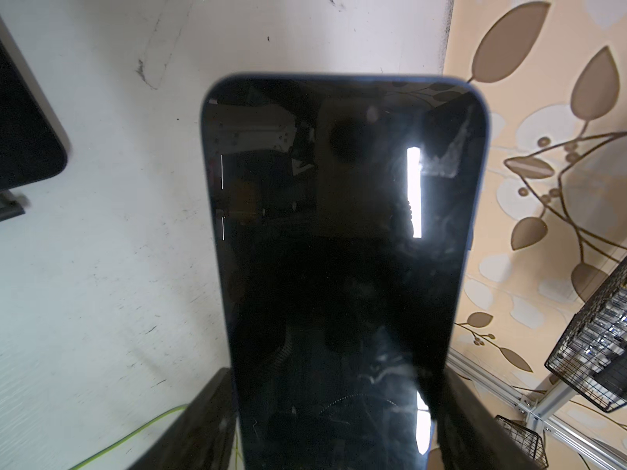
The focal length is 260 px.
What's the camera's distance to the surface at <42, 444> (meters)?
0.206 m.
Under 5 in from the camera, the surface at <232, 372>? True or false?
True.
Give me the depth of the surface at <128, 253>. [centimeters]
19.8 cm.
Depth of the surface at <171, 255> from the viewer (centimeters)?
22.0 cm.
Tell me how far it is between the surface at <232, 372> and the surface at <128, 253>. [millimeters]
154 mm.
